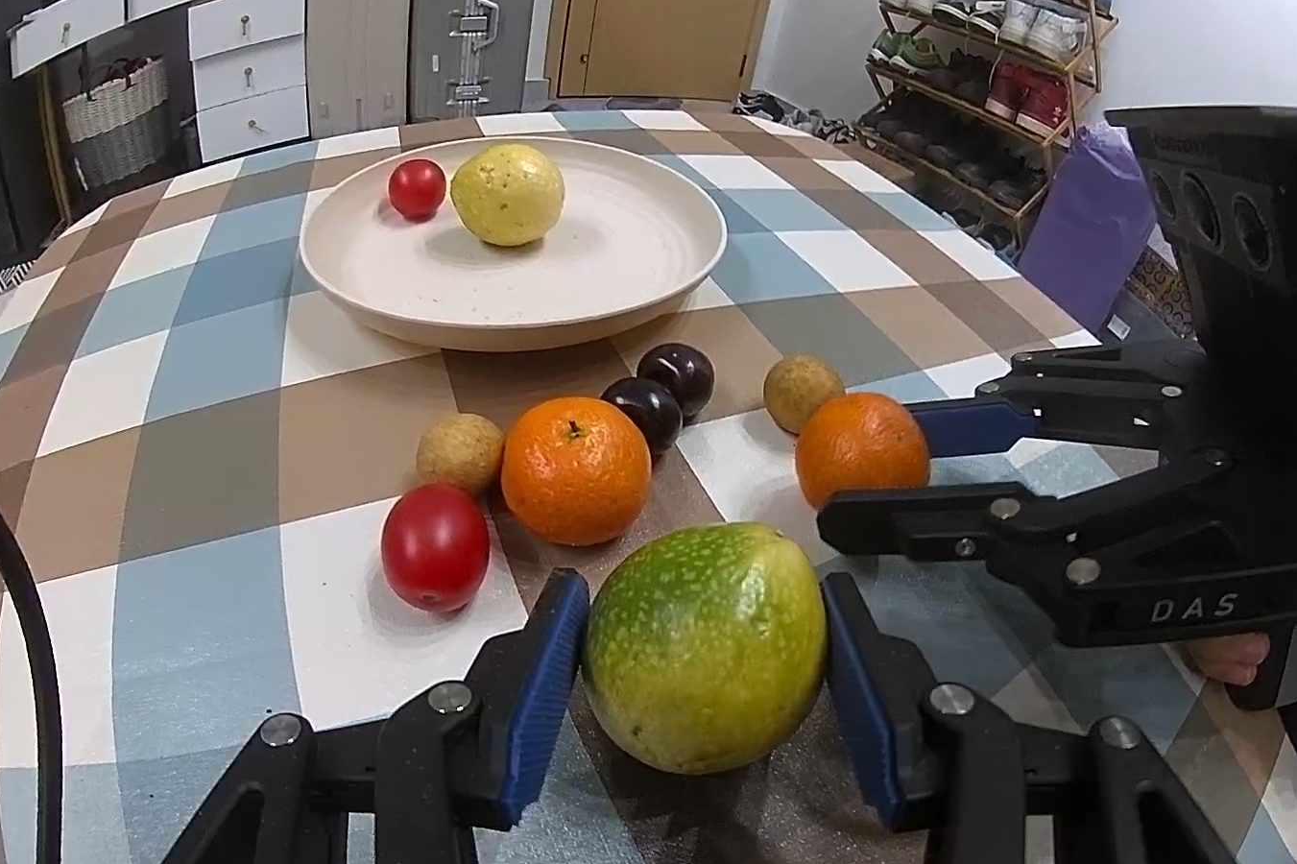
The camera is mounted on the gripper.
### If the two were slid sideways, each keeping its distance from the camera, until they overlapped in the picture, which of the orange at 575,476 or the yellow-green fruit at 506,190 would be partly hidden?
The yellow-green fruit

### Which side of the photo, bottom or top, should a crop start from so that the yellow-green fruit at 506,190 disappears before the red tomato at 437,533?
Top

### If the yellow-green fruit at 506,190 were put where the red tomato at 437,533 is and the red tomato at 437,533 where the yellow-green fruit at 506,190 is, would the red tomato at 437,533 be moving away from the camera?
Yes

